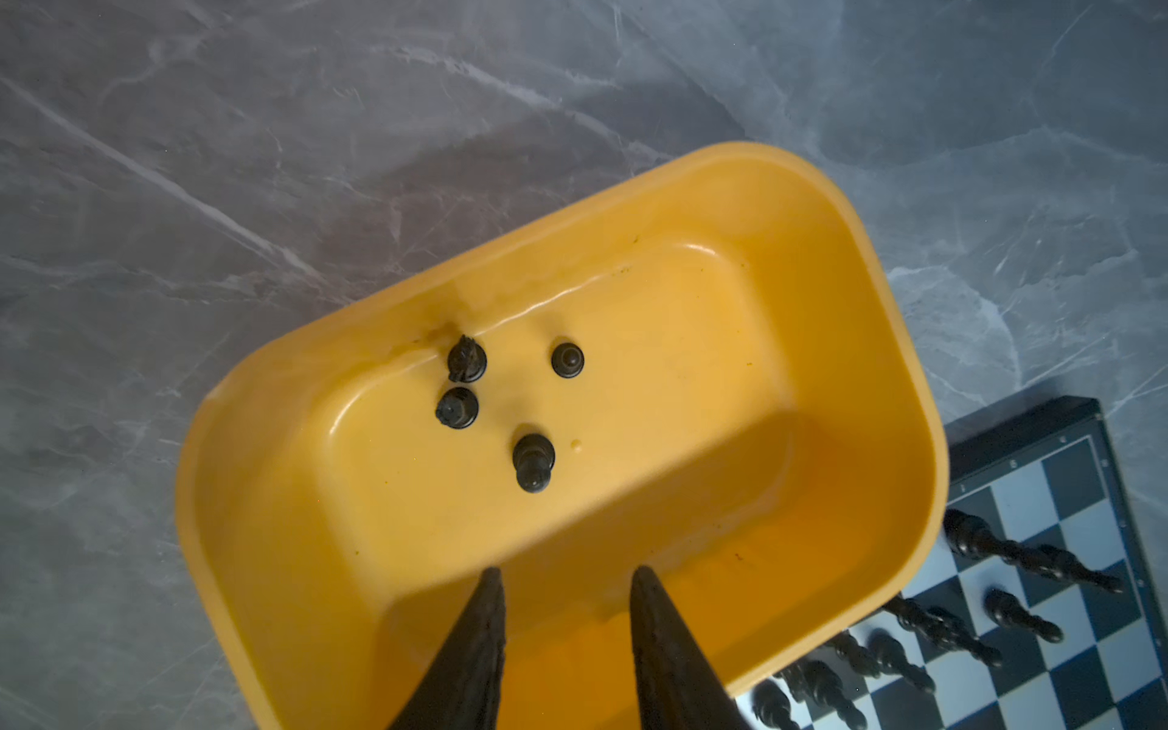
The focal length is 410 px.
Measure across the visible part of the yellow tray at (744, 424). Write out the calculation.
Real size ≈ 24.5 cm
Edges: (218, 636), (909, 339)
Apparent size = √((909 - 218)² + (636 - 339)²) = 752 px
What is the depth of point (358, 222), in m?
0.193
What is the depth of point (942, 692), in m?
0.202
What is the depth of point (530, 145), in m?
0.202
